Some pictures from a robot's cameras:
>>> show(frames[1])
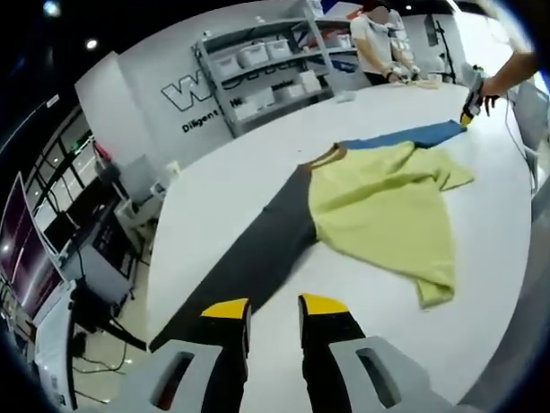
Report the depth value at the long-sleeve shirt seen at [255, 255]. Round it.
Depth: 28cm.

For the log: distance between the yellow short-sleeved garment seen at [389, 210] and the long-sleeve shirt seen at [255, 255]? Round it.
I'd say 21cm.

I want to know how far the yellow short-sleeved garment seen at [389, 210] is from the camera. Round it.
Roughly 24cm.

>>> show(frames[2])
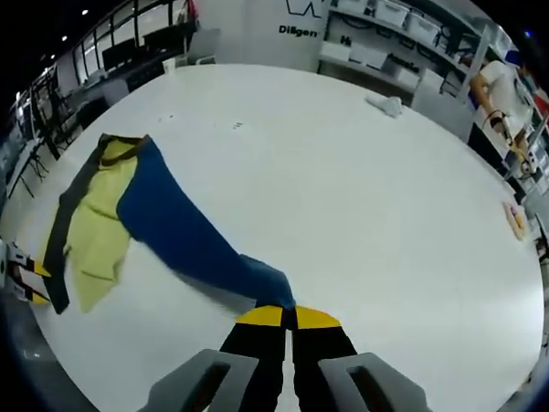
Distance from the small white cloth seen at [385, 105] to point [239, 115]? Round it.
49cm

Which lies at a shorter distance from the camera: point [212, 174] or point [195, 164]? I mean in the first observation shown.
The closer one is point [212, 174].

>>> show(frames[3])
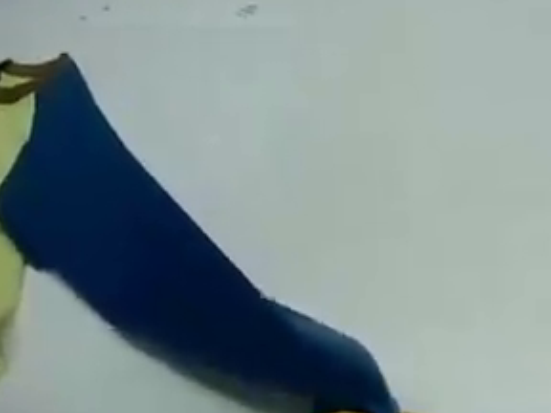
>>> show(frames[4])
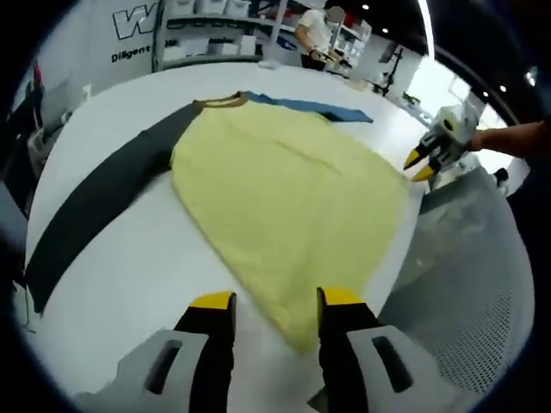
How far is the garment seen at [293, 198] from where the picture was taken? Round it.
Close to 21cm.

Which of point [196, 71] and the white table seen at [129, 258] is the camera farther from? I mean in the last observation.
The more distant is point [196, 71].

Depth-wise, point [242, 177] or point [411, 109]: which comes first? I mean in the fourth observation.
Point [242, 177], by the look of it.

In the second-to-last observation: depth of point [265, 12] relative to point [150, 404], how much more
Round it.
Looks like 18cm.

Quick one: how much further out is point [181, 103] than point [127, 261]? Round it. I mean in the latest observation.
Depth difference is 21cm.

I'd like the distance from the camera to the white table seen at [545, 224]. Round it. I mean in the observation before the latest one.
Roughly 21cm.

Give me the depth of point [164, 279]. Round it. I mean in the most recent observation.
That's 12cm.

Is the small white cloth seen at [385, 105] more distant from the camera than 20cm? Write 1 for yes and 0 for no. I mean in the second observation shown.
1

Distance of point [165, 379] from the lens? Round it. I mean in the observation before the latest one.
The camera is 19cm from point [165, 379].

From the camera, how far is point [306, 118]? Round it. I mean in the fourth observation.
I'd say 37cm.

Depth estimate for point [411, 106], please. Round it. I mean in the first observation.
Looks like 57cm.

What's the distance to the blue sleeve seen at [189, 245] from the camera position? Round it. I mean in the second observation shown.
It's about 21cm away.

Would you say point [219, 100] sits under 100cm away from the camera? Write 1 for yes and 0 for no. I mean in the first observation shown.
0

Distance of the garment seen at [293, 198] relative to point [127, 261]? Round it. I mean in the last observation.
Estimated: 19cm.

